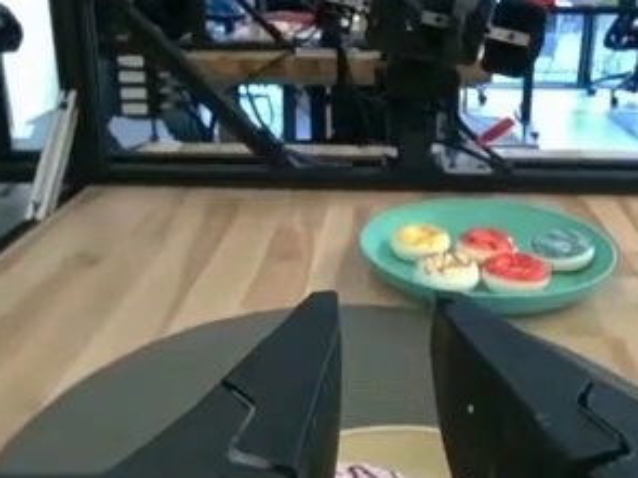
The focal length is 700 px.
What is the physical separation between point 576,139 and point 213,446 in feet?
13.89

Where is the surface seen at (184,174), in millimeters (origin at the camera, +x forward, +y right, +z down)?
(780, -148, -73)

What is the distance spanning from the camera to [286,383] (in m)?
0.07

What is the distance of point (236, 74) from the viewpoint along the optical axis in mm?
1697

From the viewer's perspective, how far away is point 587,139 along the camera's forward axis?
3975 millimetres

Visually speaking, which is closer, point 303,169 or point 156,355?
point 156,355

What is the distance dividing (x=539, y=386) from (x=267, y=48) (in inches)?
68.35

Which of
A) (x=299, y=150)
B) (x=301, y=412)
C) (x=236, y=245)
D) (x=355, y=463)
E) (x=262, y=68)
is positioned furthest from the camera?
(x=262, y=68)

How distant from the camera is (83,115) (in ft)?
2.49

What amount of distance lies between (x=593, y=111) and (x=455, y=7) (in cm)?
443.6

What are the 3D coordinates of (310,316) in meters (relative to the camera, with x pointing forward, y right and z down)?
(0.096, -0.001, 0.010)

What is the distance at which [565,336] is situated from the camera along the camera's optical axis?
471 mm

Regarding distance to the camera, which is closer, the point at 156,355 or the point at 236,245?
the point at 156,355

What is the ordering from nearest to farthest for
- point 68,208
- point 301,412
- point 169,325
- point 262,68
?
point 301,412, point 169,325, point 68,208, point 262,68

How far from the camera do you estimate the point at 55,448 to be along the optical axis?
0.37 m

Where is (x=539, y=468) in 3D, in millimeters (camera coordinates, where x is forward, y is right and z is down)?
(71, 22, 23)

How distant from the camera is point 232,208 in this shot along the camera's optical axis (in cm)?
71.2

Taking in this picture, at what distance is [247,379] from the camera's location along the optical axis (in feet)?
0.25

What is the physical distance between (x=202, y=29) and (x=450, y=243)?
5.824 ft

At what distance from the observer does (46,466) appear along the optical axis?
1.174 feet

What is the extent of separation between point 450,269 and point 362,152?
343 mm

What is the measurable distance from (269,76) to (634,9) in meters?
3.29

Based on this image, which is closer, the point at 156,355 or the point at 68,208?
the point at 156,355
